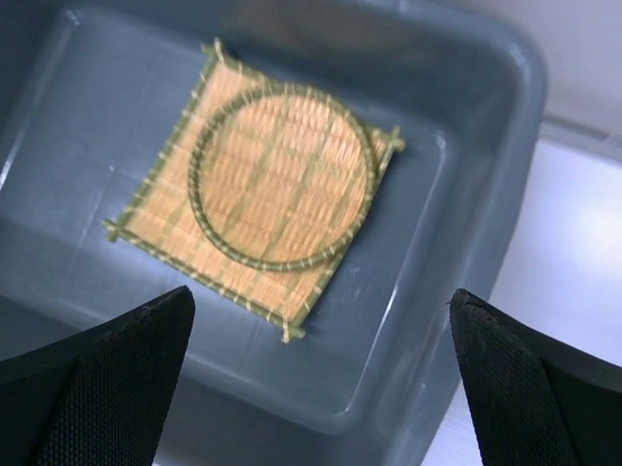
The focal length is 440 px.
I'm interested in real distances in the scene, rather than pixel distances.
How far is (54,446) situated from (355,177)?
352mm

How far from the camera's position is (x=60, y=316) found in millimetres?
454

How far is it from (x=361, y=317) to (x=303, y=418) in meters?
0.109

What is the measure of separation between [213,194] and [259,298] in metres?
0.110

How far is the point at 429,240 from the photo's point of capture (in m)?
0.403

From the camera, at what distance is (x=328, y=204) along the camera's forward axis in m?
0.414

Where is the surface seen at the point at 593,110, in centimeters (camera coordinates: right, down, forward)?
(26.2, -11.4, 39.4)

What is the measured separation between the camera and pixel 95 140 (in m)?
0.475

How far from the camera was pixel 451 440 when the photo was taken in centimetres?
40.4

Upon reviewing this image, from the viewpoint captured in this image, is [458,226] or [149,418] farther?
[458,226]

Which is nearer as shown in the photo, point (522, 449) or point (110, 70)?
point (522, 449)

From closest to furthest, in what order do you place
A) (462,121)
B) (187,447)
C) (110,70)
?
(187,447) → (462,121) → (110,70)

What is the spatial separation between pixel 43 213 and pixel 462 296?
47.4cm

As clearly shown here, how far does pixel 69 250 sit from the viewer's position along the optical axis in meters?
0.466

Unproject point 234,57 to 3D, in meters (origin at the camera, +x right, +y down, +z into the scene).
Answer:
(-0.076, -0.176, 0.449)

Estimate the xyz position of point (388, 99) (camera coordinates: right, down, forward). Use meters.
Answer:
(0.074, -0.127, 0.420)

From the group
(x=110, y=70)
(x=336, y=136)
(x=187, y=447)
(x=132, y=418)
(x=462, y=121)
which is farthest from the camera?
(x=110, y=70)

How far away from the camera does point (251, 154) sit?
0.432 m

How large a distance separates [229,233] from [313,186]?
92mm

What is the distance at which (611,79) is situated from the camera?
340 millimetres

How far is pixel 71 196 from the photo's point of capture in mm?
472

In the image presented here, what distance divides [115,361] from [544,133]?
450mm

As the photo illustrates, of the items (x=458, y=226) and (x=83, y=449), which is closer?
(x=83, y=449)
